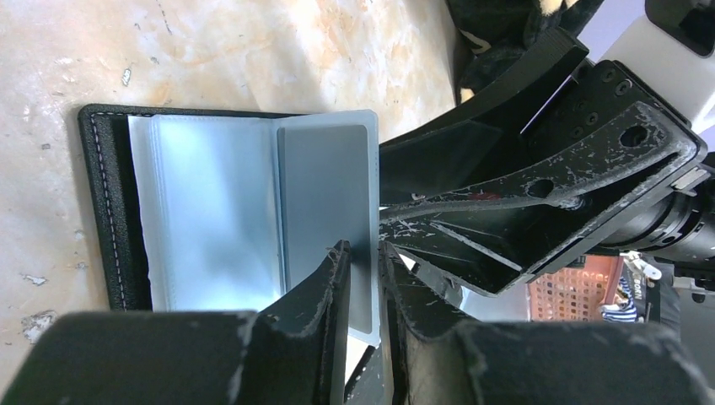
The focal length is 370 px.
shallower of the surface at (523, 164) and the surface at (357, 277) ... the surface at (357, 277)
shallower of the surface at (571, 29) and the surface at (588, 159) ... the surface at (588, 159)
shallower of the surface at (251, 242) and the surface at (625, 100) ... the surface at (625, 100)
